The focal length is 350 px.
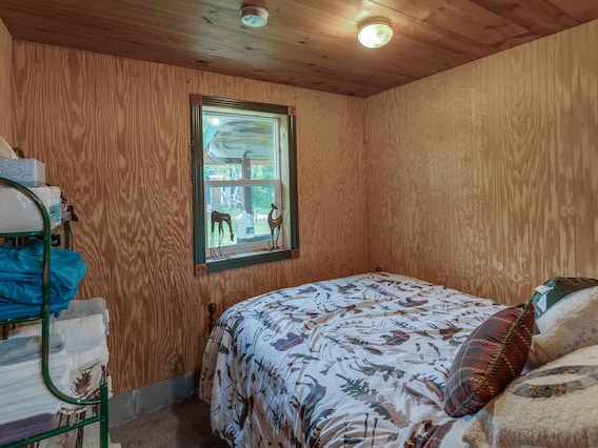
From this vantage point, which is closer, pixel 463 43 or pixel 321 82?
pixel 463 43

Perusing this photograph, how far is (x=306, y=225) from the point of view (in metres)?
3.17

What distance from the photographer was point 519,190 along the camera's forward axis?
2.37m

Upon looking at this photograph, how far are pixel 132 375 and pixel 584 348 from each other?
8.09ft

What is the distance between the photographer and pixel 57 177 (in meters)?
2.15

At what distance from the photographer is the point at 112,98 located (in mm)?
2287

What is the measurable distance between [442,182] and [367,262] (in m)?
1.12

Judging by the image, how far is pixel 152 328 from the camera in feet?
8.05

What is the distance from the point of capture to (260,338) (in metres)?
1.84

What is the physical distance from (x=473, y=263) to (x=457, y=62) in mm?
1508

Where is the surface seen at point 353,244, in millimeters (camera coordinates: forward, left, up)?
(3464, -535, -202)

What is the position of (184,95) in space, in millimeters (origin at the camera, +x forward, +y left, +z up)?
(2540, 817, 924)

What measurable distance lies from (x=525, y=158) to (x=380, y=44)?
1230 mm

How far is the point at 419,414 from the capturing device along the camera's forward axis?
1.10 meters

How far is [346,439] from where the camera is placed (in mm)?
1134

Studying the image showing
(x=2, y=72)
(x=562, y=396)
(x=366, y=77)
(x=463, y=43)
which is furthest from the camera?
(x=366, y=77)

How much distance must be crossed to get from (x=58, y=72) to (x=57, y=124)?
31cm

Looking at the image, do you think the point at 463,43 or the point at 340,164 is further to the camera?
the point at 340,164

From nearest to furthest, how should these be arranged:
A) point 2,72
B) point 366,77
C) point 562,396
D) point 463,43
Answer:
1. point 562,396
2. point 2,72
3. point 463,43
4. point 366,77

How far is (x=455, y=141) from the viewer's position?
274 centimetres

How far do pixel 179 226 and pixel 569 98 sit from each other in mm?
2638

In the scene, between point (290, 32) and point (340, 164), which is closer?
point (290, 32)

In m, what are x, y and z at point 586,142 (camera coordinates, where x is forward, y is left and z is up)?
(2.06, -1.70, 0.48)
